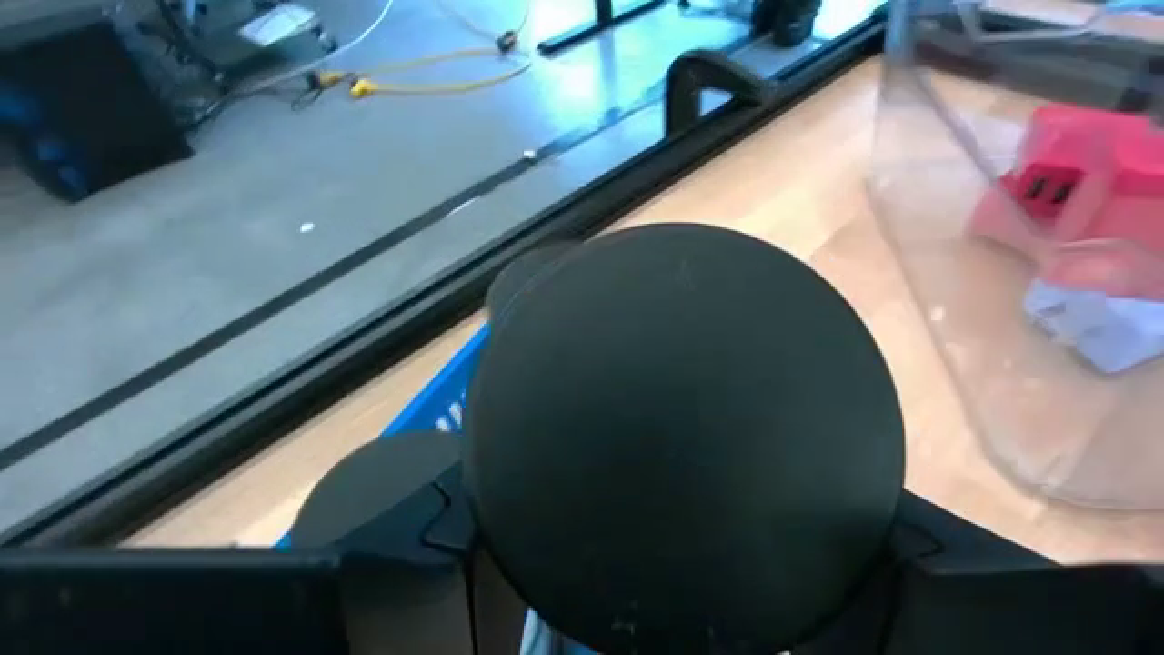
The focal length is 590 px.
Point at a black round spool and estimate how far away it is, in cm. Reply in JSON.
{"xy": [684, 448], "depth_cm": 6.3}
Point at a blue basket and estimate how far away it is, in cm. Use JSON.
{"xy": [433, 412], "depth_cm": 20.5}
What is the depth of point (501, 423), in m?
0.064
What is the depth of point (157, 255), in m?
1.814
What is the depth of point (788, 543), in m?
0.062
